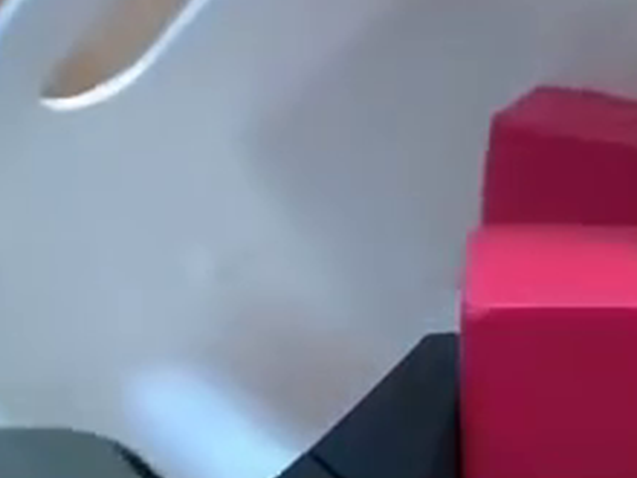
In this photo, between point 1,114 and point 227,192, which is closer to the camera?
point 1,114

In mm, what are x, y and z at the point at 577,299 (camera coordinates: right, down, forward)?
(22, 5, 79)

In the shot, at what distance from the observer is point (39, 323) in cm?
15.6

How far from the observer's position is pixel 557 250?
0.10 metres

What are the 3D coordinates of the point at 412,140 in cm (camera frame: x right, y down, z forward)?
(1.9, -1.9, 18.4)

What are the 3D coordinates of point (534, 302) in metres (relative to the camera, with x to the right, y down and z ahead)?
(0.018, 0.005, 0.079)

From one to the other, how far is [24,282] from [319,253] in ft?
0.21

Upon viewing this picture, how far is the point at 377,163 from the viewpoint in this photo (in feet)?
0.62

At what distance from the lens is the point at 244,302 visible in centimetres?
21.0

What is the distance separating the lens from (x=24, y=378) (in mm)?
153

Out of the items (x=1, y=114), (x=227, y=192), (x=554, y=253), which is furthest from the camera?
(x=227, y=192)

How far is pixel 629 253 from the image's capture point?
0.310ft

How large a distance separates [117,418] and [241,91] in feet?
0.24

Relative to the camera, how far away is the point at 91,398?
0.527ft

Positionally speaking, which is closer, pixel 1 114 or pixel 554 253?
pixel 554 253

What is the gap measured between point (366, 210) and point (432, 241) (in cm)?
1.5

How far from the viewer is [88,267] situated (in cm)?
16.8

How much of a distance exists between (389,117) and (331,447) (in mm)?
115

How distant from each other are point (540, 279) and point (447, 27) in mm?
97

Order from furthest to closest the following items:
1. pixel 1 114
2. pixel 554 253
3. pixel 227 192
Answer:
pixel 227 192
pixel 1 114
pixel 554 253

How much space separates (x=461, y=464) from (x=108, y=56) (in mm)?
154

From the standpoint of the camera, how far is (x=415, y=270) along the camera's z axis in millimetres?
192
